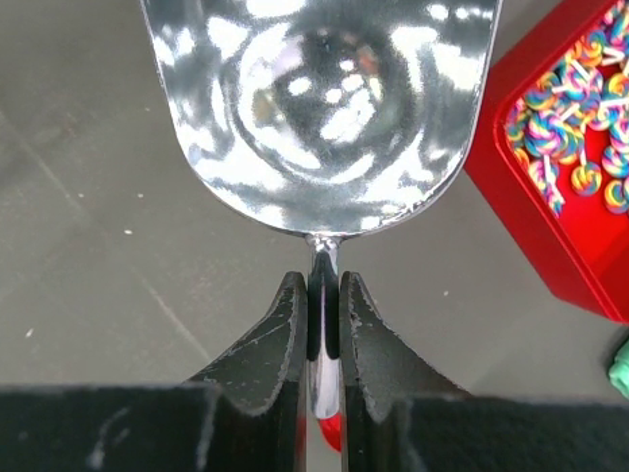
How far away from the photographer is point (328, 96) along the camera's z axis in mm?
119

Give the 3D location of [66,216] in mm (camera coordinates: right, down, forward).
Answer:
(-128, -10, 280)

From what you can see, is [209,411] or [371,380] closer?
[209,411]

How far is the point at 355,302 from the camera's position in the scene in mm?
116

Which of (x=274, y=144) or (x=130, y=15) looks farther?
(x=130, y=15)

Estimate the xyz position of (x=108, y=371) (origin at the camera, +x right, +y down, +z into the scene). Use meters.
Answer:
(-0.114, 0.075, 0.301)

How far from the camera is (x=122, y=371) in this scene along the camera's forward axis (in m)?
0.303

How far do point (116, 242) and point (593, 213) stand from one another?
328 mm

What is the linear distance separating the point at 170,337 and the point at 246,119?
218 millimetres

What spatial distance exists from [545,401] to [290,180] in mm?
91

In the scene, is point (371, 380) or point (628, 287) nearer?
point (371, 380)

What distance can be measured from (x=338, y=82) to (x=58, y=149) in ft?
0.673

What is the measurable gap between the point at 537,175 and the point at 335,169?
0.271 meters

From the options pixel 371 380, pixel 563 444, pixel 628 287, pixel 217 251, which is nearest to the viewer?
pixel 563 444

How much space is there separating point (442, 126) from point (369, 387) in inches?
2.73

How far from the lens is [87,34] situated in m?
0.266

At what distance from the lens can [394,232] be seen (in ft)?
1.112

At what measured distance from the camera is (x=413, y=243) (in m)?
0.344

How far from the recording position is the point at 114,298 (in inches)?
11.60

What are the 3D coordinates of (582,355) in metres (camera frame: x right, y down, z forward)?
(0.211, 0.094, 0.408)

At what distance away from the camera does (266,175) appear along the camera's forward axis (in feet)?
0.393

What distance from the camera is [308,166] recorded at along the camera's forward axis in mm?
119

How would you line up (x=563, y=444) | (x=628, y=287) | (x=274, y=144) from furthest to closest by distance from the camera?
1. (x=628, y=287)
2. (x=274, y=144)
3. (x=563, y=444)
